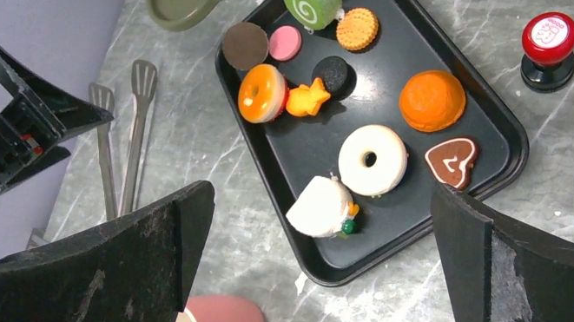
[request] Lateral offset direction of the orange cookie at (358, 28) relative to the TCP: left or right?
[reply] right
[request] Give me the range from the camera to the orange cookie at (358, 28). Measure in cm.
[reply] 41.4
